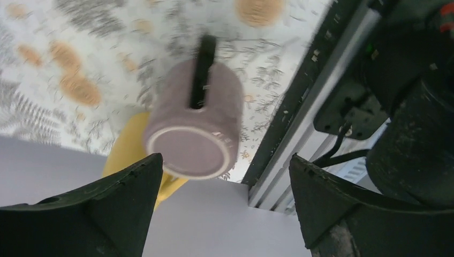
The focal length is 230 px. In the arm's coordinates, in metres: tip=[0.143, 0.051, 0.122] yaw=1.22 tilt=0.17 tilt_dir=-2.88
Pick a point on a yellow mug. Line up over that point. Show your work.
Yellow mug: at (128, 152)
Where the gripper would land: (232, 106)
Offset right in the image ≈ -0.108 m
Offset up in the image ≈ -0.063 m
Image right, in the arm's axes = (cos(yaw), sin(yaw)) = (cos(1.22), sin(1.22)) = (0.344, 0.939)
Image up, in the arm's axes = (-sin(yaw), cos(yaw)) = (-0.939, 0.344)
Move = offset right × image right + offset up × image up = -0.108 × (0.344, 0.939) + (-0.063) × (-0.939, 0.344) = (0.022, -0.123) m
New position = tip + move = (0.143, 0.051) + (0.022, -0.123) = (0.165, -0.072) m
Distance to move = √(0.022² + (-0.123)²) = 0.125 m
Lined up already (within 0.02 m)? 0.125 ≥ 0.02, so no
